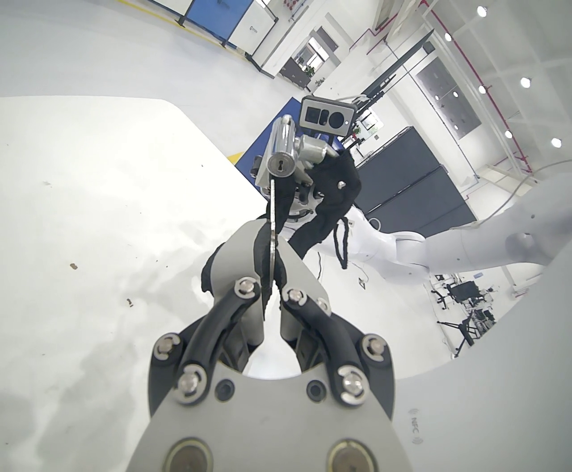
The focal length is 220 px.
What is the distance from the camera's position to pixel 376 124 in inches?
205.52

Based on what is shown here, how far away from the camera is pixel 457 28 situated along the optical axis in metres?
3.935

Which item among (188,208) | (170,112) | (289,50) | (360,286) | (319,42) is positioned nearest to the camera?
(188,208)

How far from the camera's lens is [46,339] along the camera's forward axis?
202 millimetres

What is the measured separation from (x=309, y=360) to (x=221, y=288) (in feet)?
0.155

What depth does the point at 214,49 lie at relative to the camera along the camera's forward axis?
11.829 ft

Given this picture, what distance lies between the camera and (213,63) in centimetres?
321.3

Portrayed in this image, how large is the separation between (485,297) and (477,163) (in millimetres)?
3330

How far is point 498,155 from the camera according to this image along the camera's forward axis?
484.9 cm

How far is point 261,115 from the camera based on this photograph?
3465 millimetres

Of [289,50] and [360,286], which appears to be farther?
[289,50]

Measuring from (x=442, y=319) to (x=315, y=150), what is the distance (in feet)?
18.613

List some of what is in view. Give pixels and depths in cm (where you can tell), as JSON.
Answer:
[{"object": "lock", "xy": [281, 154], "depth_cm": 13.4}, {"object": "flat metal key", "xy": [272, 209]}, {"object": "black fabric strap", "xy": [331, 201], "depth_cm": 17.7}]

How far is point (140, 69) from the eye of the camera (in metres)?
1.773

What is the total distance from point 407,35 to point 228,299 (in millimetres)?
7251

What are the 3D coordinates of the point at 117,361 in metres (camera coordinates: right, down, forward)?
(-0.181, 0.141, 0.236)

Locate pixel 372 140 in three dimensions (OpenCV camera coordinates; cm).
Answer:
(253.5, -253.6, 537.2)

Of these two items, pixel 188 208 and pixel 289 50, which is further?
pixel 289 50
